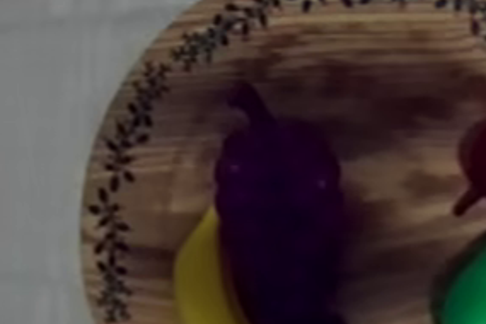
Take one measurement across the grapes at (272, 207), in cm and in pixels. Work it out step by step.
Actual size ≈ 6.2 cm
Opposite edges: (217, 215), (344, 198)
Apparent size = √((344 − 217)² + (215 − 198)²) = 128 px
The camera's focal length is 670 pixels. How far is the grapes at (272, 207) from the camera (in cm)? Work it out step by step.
Distance = focal length × actual size / apparent size = 670 × 6.2 / 128 = 32.5 cm
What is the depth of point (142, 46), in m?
0.37
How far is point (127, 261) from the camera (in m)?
0.36
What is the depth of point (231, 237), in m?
0.32
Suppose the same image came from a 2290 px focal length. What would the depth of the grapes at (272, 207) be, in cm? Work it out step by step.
Distance = focal length × actual size / apparent size = 2290 × 6.2 / 128 = 110.9 cm
